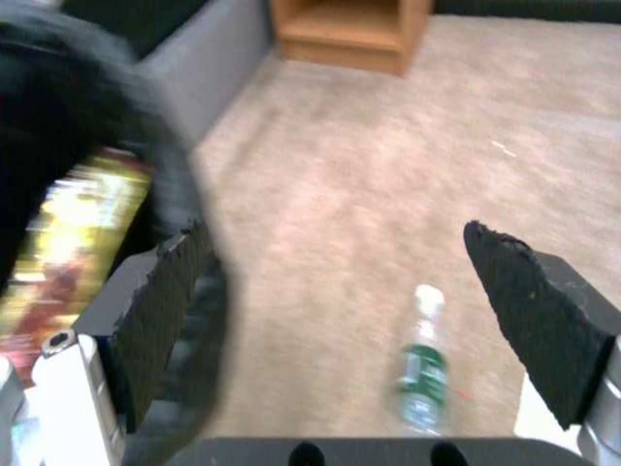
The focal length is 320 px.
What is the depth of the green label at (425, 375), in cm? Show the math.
True size ≈ 5.2 cm
Endpoints: (404, 373), (446, 378)
Size in the image = √((446 - 404)² + (378 - 373)²) = 42 px
Distance from the camera = focal length × true size / size in the image = 320 × 5.2 / 42 = 39.6 cm
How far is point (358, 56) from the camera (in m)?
0.876
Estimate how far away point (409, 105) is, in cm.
78.1
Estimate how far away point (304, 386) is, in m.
0.457
